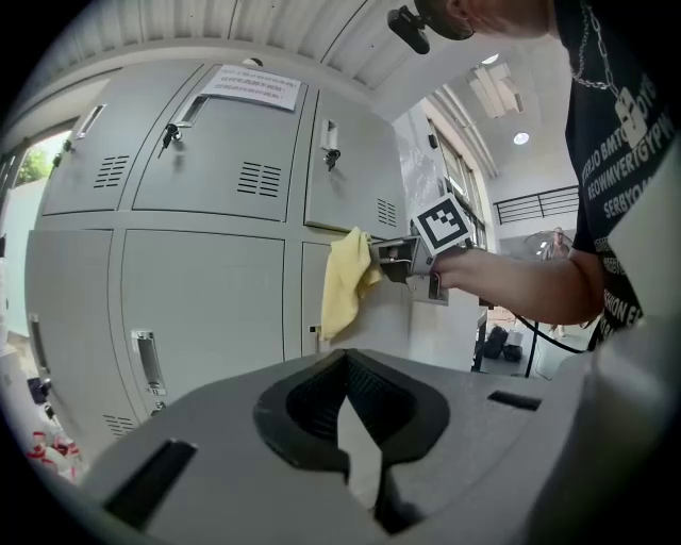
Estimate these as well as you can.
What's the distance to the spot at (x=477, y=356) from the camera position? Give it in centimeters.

roughly 112.1 cm

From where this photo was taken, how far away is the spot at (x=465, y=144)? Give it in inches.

roughly 121.4 in

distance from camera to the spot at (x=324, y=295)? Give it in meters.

roughly 0.284 m

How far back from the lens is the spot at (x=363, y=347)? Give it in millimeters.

roughly 329 mm

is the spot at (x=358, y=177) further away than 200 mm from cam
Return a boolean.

true

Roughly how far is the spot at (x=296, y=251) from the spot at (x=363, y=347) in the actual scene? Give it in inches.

roughly 9.6 in

